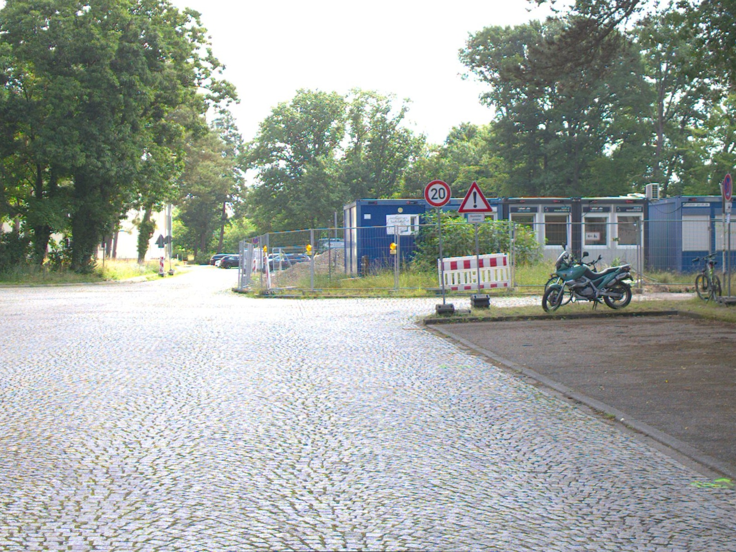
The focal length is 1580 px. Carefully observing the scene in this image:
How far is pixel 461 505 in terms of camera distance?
975 centimetres

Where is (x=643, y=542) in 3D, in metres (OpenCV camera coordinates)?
(1.53, 1.46, 8.75)

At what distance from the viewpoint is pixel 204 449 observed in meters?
12.1

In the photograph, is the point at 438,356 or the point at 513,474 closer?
the point at 513,474

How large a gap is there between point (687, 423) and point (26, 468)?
646 cm

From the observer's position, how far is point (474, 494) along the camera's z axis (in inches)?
404

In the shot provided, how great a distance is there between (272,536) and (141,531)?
70 centimetres

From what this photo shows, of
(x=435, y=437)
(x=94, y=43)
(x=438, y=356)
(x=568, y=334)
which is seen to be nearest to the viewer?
(x=435, y=437)

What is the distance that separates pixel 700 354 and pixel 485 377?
4.28 metres

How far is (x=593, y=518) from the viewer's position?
9.42 m

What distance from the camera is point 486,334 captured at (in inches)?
1157

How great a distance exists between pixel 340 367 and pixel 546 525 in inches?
468

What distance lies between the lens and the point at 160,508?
9218 mm

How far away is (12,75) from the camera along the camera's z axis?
7571 cm

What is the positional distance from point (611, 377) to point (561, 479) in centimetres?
849

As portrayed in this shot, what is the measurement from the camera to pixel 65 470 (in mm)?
10834

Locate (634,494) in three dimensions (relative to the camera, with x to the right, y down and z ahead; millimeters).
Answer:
(1770, 1441, 10505)

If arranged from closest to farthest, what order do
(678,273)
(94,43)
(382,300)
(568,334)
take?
1. (568,334)
2. (382,300)
3. (678,273)
4. (94,43)

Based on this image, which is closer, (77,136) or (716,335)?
(716,335)

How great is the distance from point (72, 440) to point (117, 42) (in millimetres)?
68785

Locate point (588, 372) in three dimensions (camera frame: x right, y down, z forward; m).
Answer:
(2.83, 1.23, 20.24)

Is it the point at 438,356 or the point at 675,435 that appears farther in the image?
the point at 438,356

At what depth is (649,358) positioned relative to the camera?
72.8ft
